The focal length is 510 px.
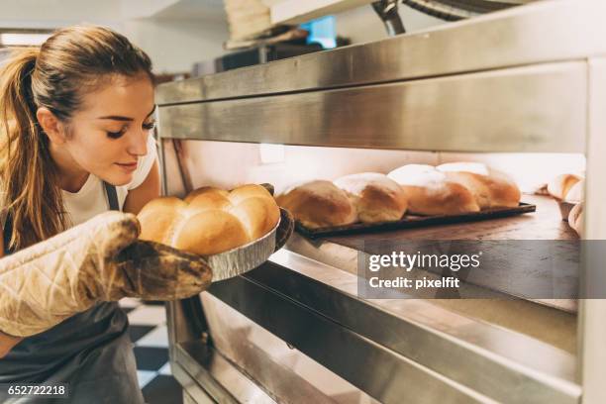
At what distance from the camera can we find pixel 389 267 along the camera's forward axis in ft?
3.06

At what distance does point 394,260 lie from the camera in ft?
3.11

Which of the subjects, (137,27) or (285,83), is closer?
(285,83)

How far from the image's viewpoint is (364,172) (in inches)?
59.1

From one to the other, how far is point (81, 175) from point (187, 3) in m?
4.09

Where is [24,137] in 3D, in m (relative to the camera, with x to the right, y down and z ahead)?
(-0.61, -0.14, 1.11)

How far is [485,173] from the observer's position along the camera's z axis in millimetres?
1382

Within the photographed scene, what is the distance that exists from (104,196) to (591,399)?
120cm

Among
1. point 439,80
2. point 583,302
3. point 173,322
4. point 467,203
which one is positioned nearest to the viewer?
point 583,302

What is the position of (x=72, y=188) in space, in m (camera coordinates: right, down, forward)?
(-0.59, -0.03, 1.32)

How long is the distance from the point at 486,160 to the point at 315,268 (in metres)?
0.83

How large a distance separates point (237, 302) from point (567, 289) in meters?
0.73

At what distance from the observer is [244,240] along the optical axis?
814 mm

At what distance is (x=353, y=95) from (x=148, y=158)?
892 mm

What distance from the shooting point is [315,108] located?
0.78 metres

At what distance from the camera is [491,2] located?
3.25ft

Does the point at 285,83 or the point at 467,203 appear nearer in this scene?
the point at 285,83

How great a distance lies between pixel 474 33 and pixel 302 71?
326mm

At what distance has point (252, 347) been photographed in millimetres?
1300

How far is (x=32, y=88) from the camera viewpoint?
1.10 m

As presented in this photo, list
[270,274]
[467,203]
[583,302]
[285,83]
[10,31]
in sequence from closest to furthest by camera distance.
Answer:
[583,302]
[285,83]
[270,274]
[467,203]
[10,31]

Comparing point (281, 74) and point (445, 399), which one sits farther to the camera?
point (281, 74)

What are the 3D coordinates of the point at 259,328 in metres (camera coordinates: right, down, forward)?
(-0.11, 0.31, 1.27)
